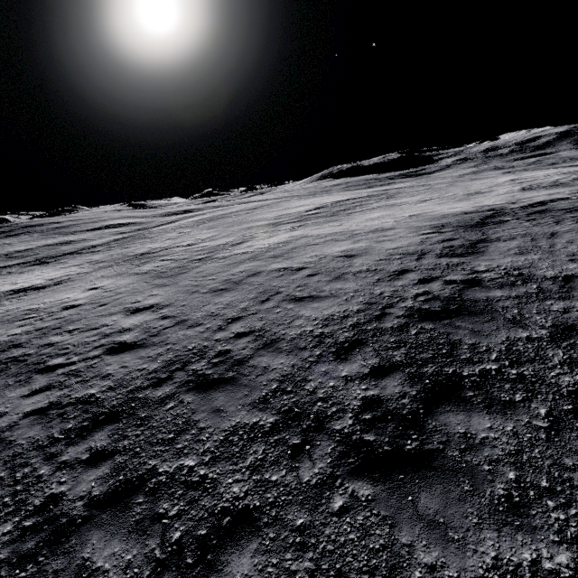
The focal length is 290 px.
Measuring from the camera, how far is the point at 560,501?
141 inches

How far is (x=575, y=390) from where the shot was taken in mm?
4758

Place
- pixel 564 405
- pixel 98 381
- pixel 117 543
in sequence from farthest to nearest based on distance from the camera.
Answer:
pixel 98 381, pixel 564 405, pixel 117 543

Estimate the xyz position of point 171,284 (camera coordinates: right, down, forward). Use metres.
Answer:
(-5.94, -0.25, 14.57)

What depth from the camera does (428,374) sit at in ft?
18.7

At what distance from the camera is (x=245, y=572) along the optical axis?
3609 millimetres

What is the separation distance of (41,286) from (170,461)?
24.3 metres

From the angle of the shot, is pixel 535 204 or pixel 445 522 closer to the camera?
pixel 445 522

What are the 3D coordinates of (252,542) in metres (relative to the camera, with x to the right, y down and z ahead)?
(-0.49, 3.39, 3.87)

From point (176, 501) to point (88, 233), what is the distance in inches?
2725

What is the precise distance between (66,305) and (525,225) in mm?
21974

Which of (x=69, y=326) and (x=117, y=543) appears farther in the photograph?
(x=69, y=326)

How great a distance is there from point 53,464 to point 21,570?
5.95ft

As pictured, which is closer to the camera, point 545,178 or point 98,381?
point 98,381

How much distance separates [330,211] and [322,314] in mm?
20776

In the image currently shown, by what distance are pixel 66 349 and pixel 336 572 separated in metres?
10.6

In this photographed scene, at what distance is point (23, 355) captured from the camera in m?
10.3

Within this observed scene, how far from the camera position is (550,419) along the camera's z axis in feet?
14.6

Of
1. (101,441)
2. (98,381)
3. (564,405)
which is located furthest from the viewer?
(98,381)

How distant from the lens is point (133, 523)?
438 cm

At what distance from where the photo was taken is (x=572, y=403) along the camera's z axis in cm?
459

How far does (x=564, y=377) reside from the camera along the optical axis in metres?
5.02

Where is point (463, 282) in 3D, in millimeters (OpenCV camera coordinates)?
(5045, -196, 8344)
